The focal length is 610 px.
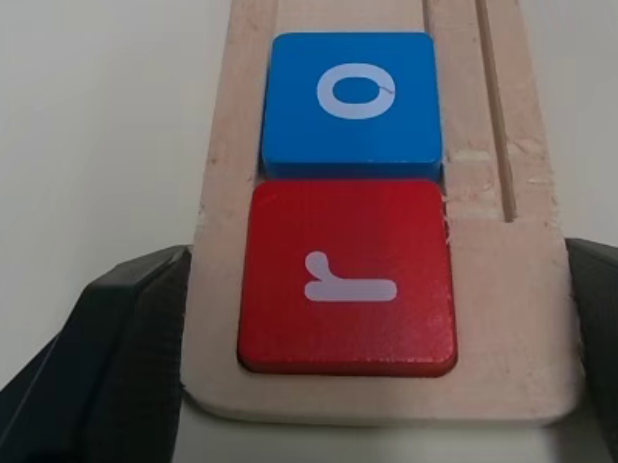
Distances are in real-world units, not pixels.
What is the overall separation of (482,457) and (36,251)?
3.27 inches

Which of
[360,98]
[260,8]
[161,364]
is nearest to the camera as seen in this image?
[161,364]

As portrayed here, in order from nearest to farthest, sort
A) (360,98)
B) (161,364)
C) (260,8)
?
(161,364), (360,98), (260,8)

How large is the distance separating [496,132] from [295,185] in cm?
3.9

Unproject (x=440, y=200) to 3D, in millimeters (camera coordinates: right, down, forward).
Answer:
(21, -5, 99)

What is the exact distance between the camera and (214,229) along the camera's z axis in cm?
10.2

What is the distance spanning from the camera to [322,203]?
100 millimetres

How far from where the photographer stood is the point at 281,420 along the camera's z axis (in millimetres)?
89

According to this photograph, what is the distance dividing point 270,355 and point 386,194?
3.2 cm

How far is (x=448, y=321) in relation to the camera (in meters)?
0.089

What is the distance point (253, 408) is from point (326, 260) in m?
0.024

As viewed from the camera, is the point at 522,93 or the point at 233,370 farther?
the point at 522,93

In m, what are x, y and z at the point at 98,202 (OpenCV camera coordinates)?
(-0.040, -0.006, 0.117)

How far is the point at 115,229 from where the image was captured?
0.369ft

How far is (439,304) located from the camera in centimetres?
9.0

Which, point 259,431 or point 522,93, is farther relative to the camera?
point 522,93

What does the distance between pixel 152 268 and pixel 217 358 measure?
0.054ft

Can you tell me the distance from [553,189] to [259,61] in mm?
61

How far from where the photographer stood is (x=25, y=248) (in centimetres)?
11.2

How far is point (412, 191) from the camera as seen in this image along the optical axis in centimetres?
10.0

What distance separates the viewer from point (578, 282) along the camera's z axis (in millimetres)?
95

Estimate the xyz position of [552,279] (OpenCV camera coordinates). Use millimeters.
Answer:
(38, 7, 94)

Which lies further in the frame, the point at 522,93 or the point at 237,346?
the point at 522,93
